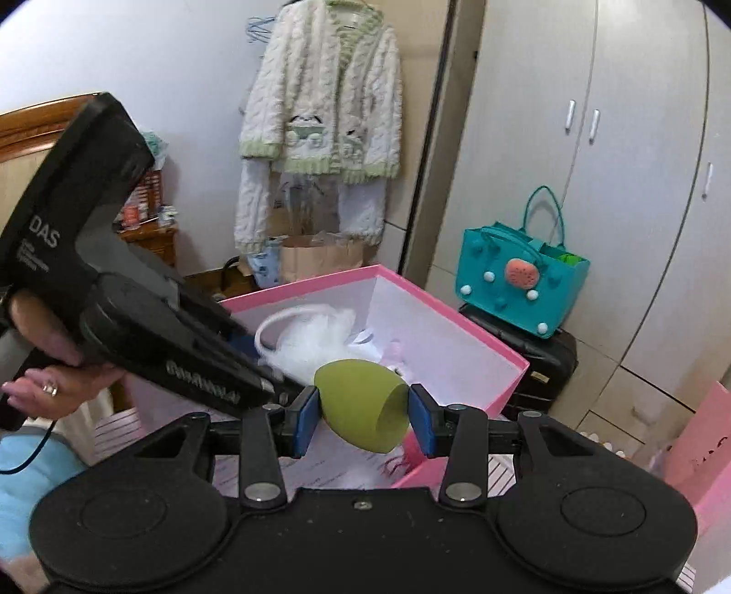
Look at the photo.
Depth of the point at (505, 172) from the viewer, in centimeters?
I'd say 85.9 cm.
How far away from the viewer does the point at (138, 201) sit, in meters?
It's about 1.010 m away.
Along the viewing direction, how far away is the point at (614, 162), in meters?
Looks like 0.638 m.
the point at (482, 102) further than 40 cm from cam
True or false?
true
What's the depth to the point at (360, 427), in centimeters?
The depth is 13.4 cm.
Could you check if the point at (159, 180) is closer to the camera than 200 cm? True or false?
true
